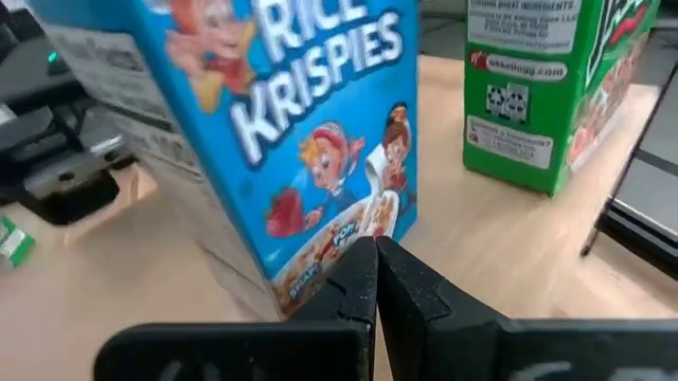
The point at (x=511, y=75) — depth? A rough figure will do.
~12 centimetres
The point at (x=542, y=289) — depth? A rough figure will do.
~12 centimetres
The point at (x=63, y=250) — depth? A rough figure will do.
~40 centimetres
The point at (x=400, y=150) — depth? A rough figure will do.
~11 centimetres
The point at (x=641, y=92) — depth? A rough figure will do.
~19 centimetres
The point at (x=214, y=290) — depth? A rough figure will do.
~14 centimetres
